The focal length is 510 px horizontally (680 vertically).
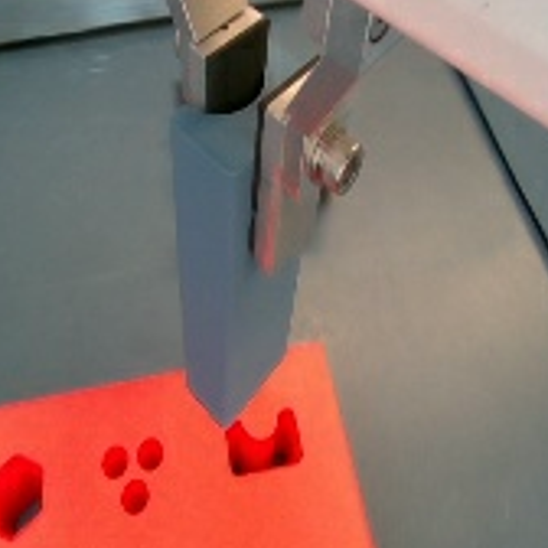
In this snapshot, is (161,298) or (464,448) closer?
(464,448)

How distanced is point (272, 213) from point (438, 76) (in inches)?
18.24

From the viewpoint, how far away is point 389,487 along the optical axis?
1.105ft

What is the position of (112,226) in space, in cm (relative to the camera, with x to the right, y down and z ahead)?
(-13.7, -3.0, 42.4)

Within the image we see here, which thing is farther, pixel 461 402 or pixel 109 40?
pixel 109 40

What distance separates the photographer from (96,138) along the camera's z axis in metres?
0.473

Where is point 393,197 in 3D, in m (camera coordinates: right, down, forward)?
(0.102, -0.049, 0.461)

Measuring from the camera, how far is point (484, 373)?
1.259 feet

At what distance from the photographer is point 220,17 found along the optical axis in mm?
127

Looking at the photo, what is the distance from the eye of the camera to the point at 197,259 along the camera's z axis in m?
0.155

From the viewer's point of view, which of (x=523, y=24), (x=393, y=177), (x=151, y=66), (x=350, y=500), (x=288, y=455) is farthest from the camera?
(x=151, y=66)

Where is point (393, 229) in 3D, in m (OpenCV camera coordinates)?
(0.098, -0.027, 0.443)

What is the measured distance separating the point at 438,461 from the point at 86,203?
0.318 meters

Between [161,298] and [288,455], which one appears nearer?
[288,455]

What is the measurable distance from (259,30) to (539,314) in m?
0.354

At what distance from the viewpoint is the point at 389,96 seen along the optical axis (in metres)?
0.526

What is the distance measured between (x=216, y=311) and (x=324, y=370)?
0.162 meters

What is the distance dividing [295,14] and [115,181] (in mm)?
261

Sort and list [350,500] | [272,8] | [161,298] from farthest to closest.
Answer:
1. [272,8]
2. [161,298]
3. [350,500]

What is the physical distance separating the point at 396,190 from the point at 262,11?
238 mm

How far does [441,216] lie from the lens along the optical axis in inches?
17.88

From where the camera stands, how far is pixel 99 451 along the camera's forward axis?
0.279 metres

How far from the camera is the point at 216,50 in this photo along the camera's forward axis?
0.413 ft
